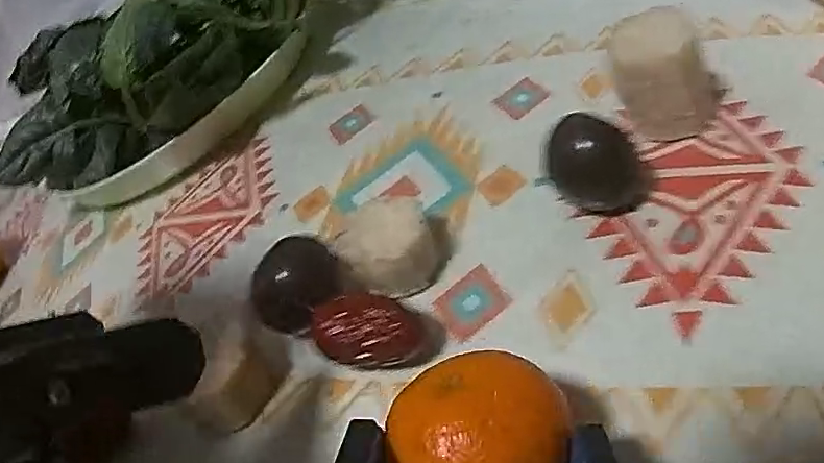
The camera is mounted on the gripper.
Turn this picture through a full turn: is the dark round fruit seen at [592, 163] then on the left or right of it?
right
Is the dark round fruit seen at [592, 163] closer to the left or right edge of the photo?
right
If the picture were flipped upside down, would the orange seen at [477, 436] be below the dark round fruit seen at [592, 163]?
no
